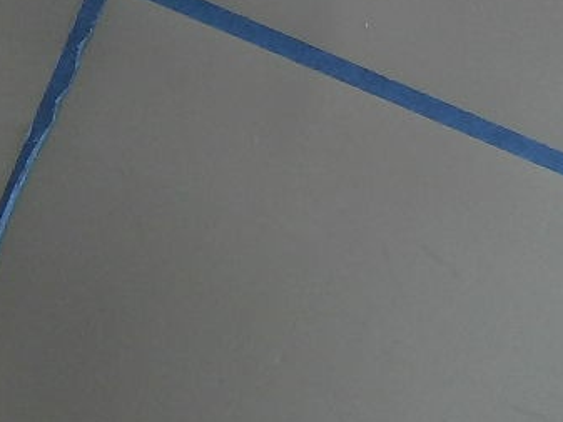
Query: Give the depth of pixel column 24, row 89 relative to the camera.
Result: Roughly 374 millimeters.
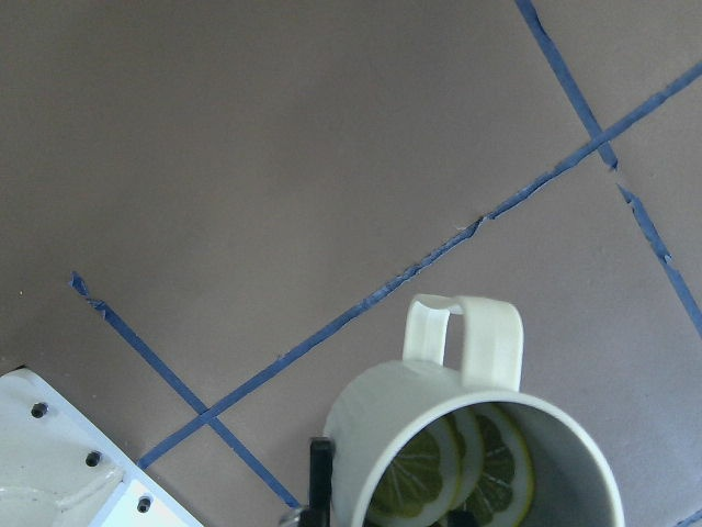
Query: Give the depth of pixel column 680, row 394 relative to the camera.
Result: Roughly 472 millimeters.
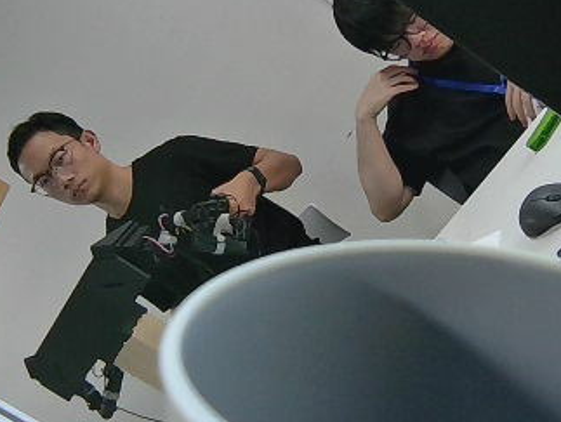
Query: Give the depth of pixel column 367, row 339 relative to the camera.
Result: Roughly 151 millimeters.
